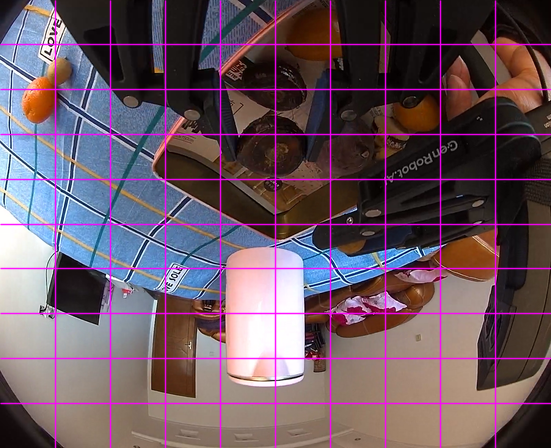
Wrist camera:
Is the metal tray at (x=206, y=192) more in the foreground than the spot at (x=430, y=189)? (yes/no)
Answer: no
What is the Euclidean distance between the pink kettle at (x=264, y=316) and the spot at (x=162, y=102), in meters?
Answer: 0.280 meters
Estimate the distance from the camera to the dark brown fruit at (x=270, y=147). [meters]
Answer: 0.104 meters
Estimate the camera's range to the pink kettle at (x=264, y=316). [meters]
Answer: 0.270 meters
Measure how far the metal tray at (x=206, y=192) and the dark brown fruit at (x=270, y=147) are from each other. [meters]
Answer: 0.089 meters
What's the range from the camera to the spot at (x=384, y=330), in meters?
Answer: 2.394 meters
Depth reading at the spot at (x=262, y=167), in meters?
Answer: 0.113 meters
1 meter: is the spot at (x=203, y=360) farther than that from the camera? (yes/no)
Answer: yes
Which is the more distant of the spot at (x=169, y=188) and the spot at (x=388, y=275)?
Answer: the spot at (x=388, y=275)
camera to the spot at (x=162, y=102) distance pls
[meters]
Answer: 0.068 meters
